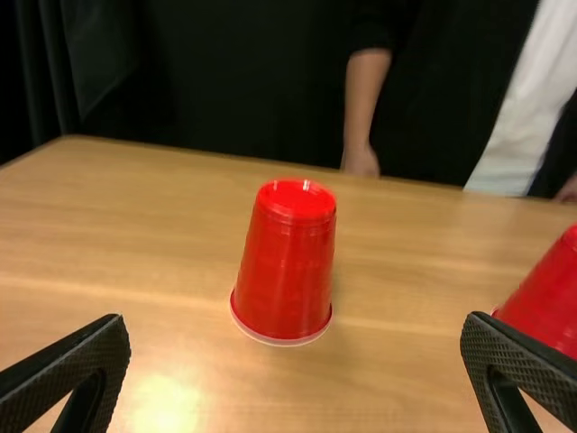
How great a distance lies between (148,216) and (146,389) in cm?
23.3

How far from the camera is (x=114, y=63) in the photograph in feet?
2.08

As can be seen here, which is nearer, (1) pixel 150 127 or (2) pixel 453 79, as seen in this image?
(2) pixel 453 79

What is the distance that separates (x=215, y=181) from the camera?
533 millimetres

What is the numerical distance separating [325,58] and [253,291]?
51.3cm

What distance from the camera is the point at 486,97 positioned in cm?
60.4

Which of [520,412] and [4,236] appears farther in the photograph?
[4,236]

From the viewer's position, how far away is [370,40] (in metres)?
0.59

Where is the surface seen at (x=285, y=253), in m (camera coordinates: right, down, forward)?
(-0.005, 0.028, 0.258)

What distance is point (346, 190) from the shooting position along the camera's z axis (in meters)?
0.56

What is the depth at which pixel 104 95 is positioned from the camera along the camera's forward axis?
658 millimetres

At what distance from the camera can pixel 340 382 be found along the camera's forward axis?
0.26 meters

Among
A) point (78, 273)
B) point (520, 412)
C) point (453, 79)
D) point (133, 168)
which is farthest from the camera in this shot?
point (453, 79)

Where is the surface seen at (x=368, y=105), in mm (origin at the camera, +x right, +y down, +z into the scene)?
(134, -192, 617)

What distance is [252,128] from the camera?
710 millimetres

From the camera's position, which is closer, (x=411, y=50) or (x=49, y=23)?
(x=411, y=50)

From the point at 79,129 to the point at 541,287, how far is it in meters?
0.81

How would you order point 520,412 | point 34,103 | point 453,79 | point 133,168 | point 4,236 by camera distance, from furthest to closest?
1. point 34,103
2. point 453,79
3. point 133,168
4. point 4,236
5. point 520,412

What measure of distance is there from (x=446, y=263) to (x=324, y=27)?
45.8 centimetres

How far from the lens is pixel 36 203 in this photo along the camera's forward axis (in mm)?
420

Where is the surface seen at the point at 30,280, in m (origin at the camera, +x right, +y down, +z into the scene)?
(-0.233, 0.059, 0.311)

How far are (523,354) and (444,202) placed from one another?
0.55 meters

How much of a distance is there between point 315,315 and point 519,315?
181mm
